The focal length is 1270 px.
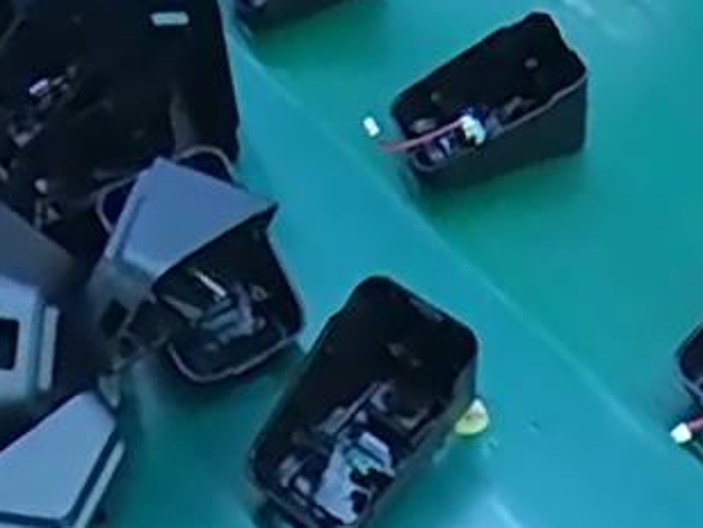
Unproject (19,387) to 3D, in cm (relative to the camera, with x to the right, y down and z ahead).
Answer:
(-8.6, 3.2, 34.0)

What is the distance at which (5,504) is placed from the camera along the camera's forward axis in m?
0.339

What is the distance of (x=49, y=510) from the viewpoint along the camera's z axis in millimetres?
342

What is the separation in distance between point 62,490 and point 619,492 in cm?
15.8

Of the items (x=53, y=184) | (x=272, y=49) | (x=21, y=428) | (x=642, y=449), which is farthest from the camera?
(x=272, y=49)

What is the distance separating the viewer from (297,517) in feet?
1.187

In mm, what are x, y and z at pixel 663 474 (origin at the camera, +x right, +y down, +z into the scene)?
(95, 64, 385)

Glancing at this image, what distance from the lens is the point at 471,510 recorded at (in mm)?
368

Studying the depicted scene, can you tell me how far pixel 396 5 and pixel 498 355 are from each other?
193 millimetres

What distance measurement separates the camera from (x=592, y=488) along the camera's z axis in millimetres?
375

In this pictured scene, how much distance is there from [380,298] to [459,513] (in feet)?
0.217

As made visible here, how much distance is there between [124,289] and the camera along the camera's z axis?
34.3cm

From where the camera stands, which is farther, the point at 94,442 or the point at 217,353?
the point at 217,353

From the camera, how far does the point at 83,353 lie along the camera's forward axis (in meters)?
0.351

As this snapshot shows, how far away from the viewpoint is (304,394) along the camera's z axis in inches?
14.54

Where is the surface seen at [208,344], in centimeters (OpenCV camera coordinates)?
(-4.5, 2.5, 40.7)

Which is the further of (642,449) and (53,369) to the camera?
(642,449)

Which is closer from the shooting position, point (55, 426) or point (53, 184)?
point (55, 426)

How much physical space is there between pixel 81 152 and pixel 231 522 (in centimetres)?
14.9

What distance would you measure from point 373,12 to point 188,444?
0.219 m

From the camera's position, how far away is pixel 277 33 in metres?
0.522

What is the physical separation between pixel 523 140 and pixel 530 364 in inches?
3.33

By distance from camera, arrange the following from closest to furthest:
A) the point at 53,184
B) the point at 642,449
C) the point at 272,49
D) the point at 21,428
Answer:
the point at 21,428, the point at 642,449, the point at 53,184, the point at 272,49
